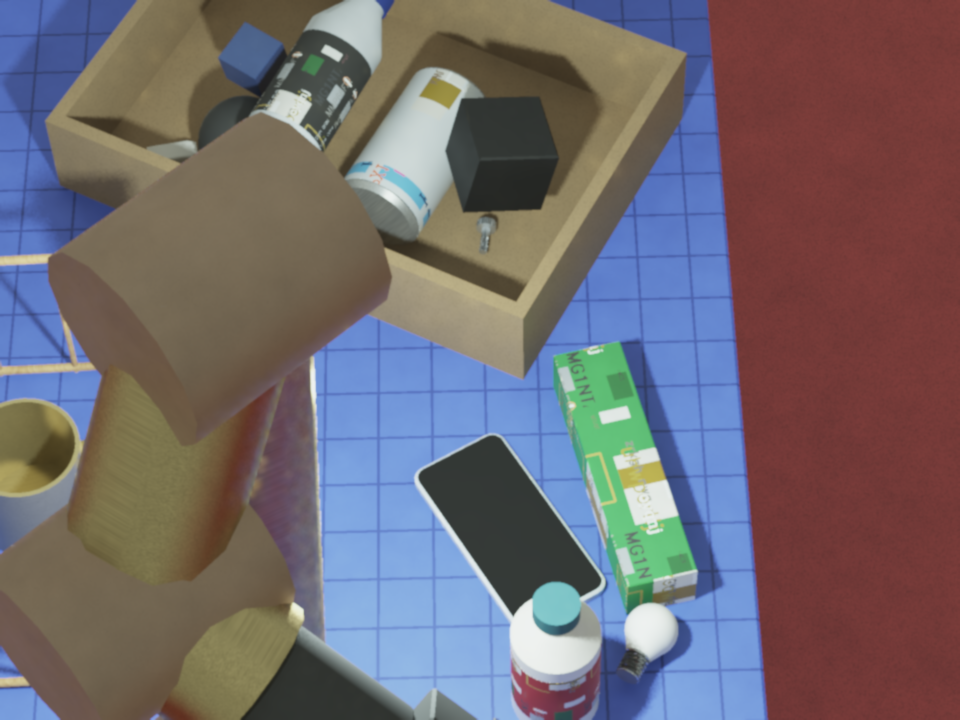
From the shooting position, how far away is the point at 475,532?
1885 mm

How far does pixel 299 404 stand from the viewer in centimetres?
129.6

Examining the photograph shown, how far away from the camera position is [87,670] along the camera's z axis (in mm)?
1256

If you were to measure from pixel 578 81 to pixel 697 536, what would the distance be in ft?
1.287

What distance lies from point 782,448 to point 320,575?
4.834ft

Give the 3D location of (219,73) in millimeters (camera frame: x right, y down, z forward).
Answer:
(-195, -215, 2118)

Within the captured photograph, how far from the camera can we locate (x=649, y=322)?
1.988 m

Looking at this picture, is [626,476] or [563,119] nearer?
[626,476]

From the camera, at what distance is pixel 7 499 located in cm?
182.5

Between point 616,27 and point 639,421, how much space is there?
0.318 meters

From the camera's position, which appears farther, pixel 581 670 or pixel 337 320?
pixel 581 670

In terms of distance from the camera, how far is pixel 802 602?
2.799m

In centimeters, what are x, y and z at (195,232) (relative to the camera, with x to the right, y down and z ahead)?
(-12.0, -5.4, 119.3)

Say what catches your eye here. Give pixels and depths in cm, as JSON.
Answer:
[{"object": "cube", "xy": [501, 154], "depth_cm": 193.5}, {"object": "bulb", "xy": [646, 639], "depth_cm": 181.5}]

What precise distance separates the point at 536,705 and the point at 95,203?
0.534 metres

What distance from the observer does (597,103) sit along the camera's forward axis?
6.876 feet

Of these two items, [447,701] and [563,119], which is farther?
[563,119]

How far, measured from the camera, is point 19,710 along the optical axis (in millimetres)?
1826
